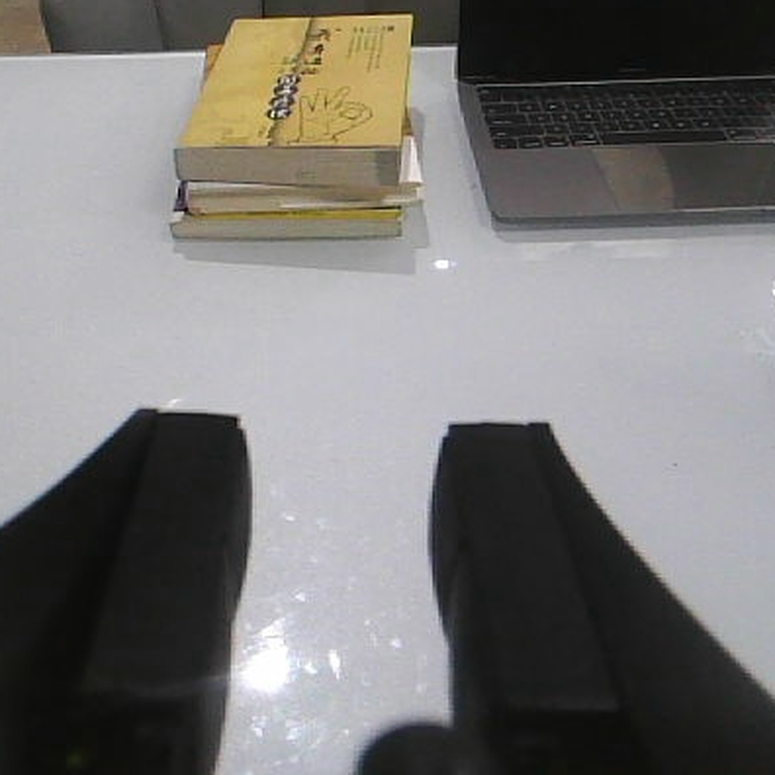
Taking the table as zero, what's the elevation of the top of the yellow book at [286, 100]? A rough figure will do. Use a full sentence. The top of the yellow book at [286, 100] is 3 inches above the table.
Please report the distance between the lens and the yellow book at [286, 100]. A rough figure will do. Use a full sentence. In this image, the depth of the yellow book at [286, 100] is roughly 26 inches.
